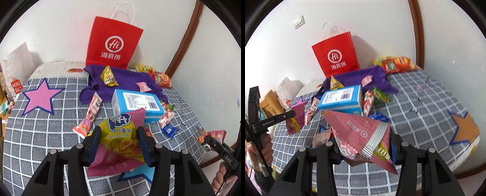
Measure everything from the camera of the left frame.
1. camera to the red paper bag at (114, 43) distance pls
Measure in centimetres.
The camera sees the red paper bag at (114, 43) at a depth of 35.4 centimetres.
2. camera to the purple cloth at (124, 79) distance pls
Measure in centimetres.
The camera sees the purple cloth at (124, 79) at a depth of 43.7 centimetres.
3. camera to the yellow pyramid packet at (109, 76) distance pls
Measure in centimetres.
The camera sees the yellow pyramid packet at (109, 76) at a depth of 34.7 centimetres.
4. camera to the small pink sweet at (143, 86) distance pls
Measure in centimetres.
The camera sees the small pink sweet at (143, 86) at a depth of 41.0 centimetres.
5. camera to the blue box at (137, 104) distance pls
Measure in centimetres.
The camera sees the blue box at (137, 104) at a depth of 25.3 centimetres.
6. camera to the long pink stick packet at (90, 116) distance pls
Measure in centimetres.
The camera sees the long pink stick packet at (90, 116) at a depth of 22.1 centimetres.
